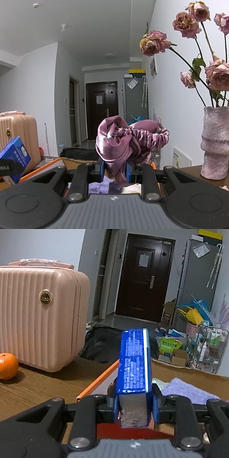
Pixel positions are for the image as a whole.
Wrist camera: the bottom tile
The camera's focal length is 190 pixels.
What's the depth of the lilac towel at [188, 391] in this frame? Give it in millimeters.
308 millimetres
Please report the distance between the lens and the orange at [4, 366]. Give it in millimeters.
360 millimetres
which one is more distant the pink case at [28, 316] or the table at [10, 399]
the pink case
